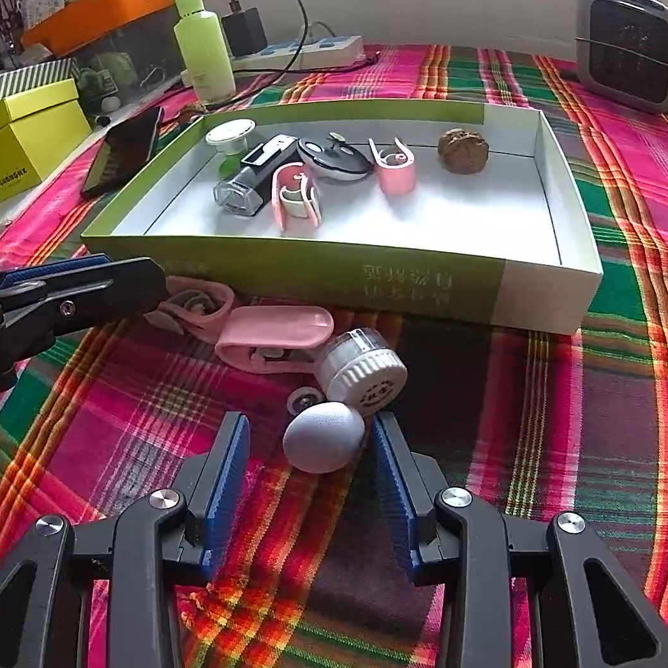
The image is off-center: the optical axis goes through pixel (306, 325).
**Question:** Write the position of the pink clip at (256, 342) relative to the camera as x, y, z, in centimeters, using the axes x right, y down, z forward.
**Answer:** [-1.7, 0.6, 13.6]

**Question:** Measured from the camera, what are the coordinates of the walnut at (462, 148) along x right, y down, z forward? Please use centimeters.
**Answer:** [8.8, -9.9, 19.1]

